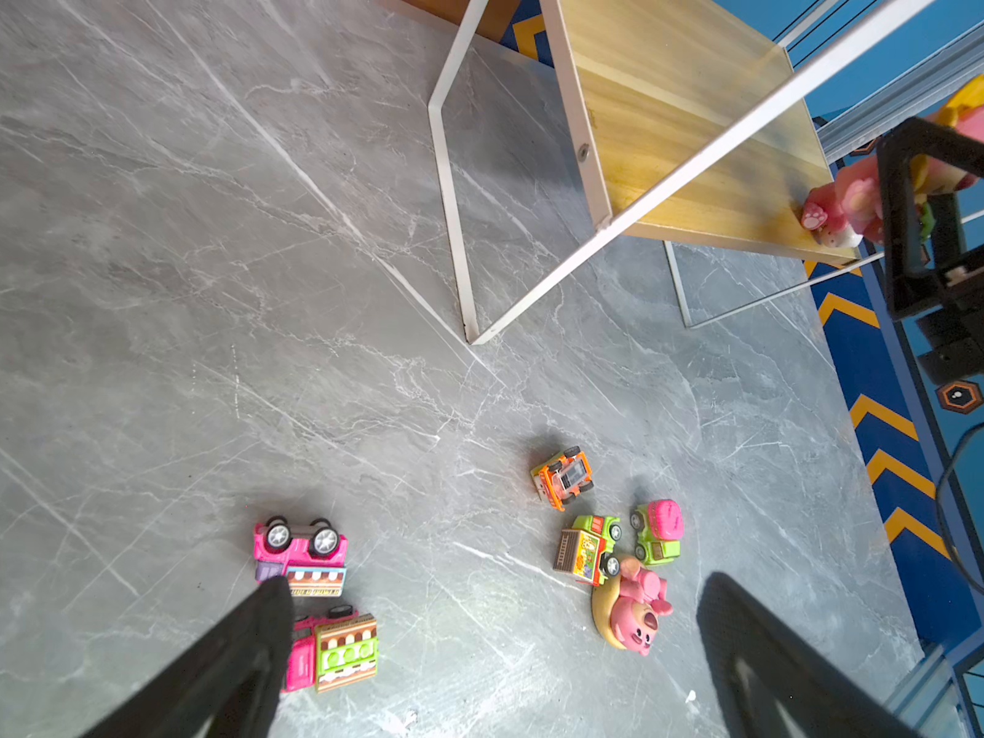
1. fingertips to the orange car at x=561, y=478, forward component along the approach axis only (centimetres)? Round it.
About 17 cm.
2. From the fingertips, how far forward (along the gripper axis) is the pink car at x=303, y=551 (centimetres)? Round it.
About 9 cm.
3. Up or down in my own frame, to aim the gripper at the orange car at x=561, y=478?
Down.
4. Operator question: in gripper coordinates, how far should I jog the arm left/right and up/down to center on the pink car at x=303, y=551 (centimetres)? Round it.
10 cm to the left, 9 cm down.
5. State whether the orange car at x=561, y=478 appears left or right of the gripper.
Right.
